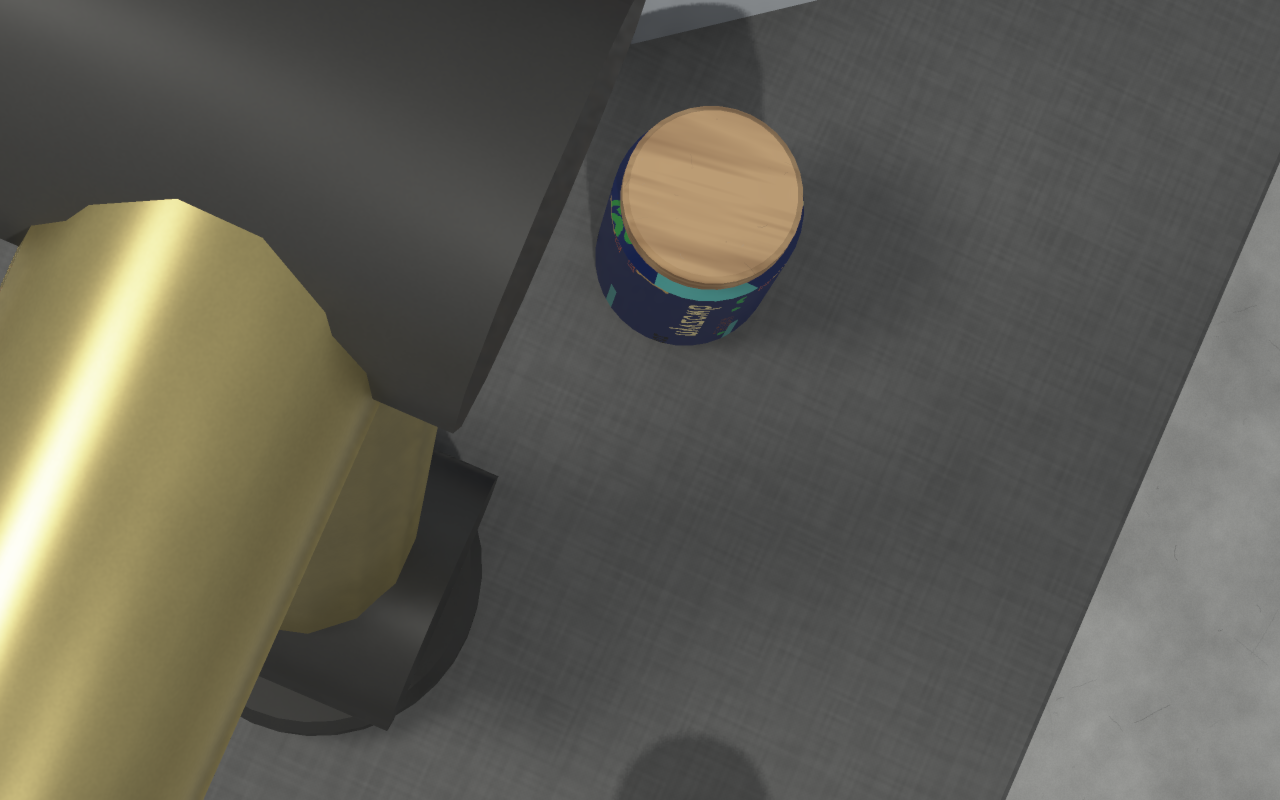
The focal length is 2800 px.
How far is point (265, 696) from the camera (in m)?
0.975
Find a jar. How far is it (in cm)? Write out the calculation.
Pixel: (698, 225)
Endpoints: (615, 176), (778, 273)
Span in pixels = √((778 − 615)² + (273 − 176)²) = 190 px
Actual span ≈ 6.4 cm
Depth = focal length × actual span ÷ span in pixels = 2800 × 6.4 ÷ 190 = 94.3 cm
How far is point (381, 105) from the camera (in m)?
0.451
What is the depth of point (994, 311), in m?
1.051
